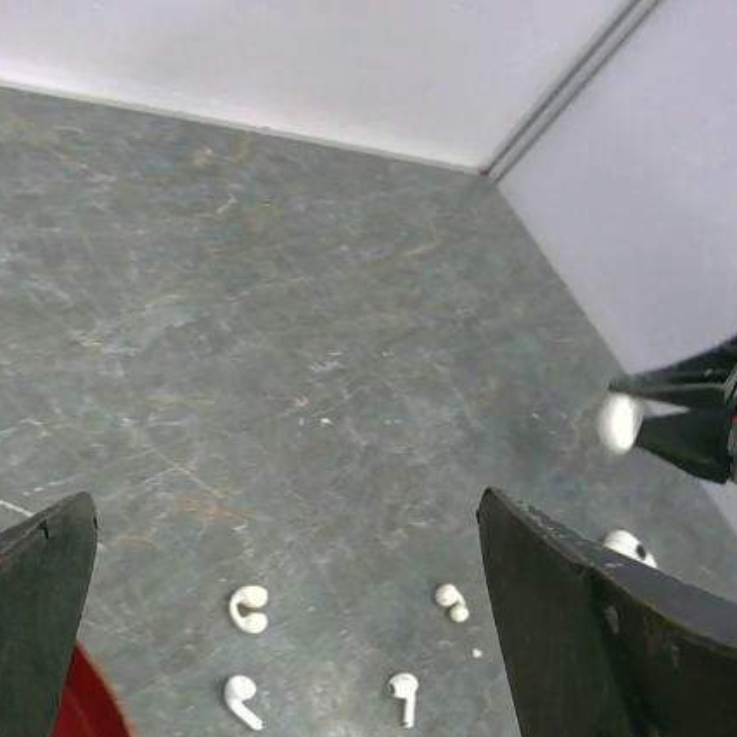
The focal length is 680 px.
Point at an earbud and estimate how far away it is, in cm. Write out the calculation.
Pixel: (239, 691)
Endpoints: (236, 675), (245, 724)
Span in pixels = √((245 - 236)² + (724 - 675)²) = 50 px
True span ≈ 2.7 cm
Depth = focal length × true span / span in pixels = 680 × 2.7 / 50 = 36.7 cm
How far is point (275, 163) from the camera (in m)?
0.701
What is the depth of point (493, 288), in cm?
78.5
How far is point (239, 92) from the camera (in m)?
0.707
